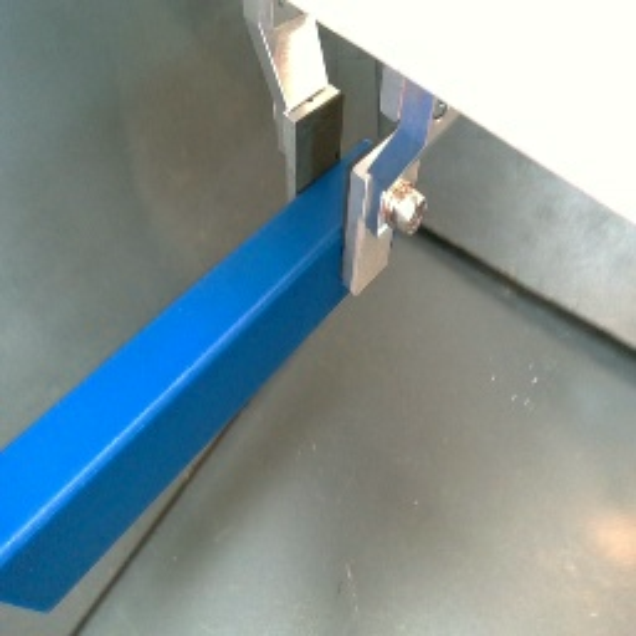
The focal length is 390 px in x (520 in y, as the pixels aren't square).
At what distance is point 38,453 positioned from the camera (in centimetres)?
10.8

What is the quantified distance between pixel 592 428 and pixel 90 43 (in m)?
0.302

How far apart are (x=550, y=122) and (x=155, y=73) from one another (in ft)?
0.643

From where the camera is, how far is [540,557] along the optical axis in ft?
0.618

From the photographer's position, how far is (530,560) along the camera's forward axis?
0.188 m

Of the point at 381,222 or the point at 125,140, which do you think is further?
the point at 125,140

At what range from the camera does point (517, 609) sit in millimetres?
179

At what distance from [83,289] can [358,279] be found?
0.424 ft

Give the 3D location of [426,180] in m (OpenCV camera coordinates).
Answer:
(0.083, -0.076, 0.278)

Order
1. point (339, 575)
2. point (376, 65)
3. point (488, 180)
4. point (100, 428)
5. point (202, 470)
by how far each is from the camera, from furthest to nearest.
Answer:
point (376, 65) > point (488, 180) > point (202, 470) > point (339, 575) > point (100, 428)

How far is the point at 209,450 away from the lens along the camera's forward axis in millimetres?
224

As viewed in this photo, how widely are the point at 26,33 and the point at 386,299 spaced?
0.217 metres

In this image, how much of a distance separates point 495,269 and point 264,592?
0.206 m

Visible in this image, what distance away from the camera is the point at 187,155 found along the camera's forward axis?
20.9cm

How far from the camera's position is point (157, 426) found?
0.115 metres

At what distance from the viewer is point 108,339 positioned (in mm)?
186

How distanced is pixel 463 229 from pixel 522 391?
0.090m

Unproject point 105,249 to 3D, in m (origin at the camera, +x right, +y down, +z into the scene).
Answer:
(-0.099, -0.026, 0.186)

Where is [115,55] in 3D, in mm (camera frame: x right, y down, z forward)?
(-96, -98, 189)

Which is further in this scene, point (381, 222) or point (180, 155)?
point (180, 155)

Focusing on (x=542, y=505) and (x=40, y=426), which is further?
(x=542, y=505)

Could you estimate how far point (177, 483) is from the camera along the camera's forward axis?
20.7 cm

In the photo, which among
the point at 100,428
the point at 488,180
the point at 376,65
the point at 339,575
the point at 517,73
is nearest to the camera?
the point at 517,73
